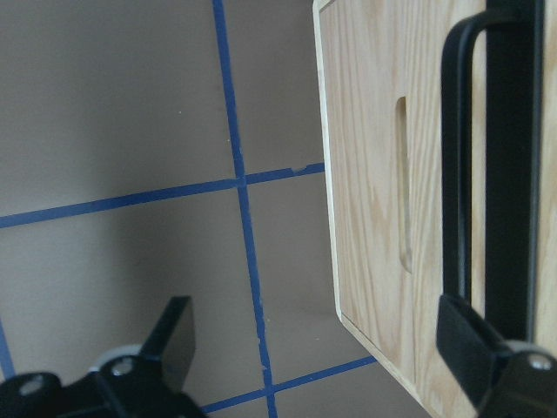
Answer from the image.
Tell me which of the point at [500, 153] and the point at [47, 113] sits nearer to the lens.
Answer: The point at [500, 153]
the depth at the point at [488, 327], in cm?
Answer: 12.0 cm
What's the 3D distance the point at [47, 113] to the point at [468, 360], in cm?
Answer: 37.6 cm
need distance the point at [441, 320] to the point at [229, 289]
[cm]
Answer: 31.3 cm
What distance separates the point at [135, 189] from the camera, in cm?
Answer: 38.7 cm
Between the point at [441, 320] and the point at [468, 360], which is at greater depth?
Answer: The point at [441, 320]
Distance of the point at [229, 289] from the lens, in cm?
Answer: 42.9 cm
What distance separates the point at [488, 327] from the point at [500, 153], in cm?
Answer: 9.4 cm
